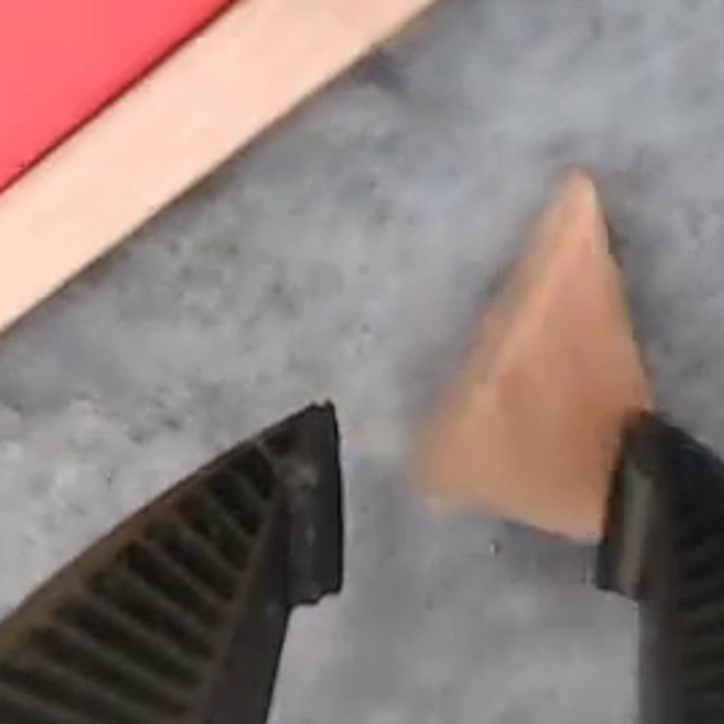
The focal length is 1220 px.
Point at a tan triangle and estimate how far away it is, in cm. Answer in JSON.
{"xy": [538, 374], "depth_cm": 12.0}
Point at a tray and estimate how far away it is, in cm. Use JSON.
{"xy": [276, 39], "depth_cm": 10.4}
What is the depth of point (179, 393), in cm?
13.1
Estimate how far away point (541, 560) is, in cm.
14.0
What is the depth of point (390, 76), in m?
0.12
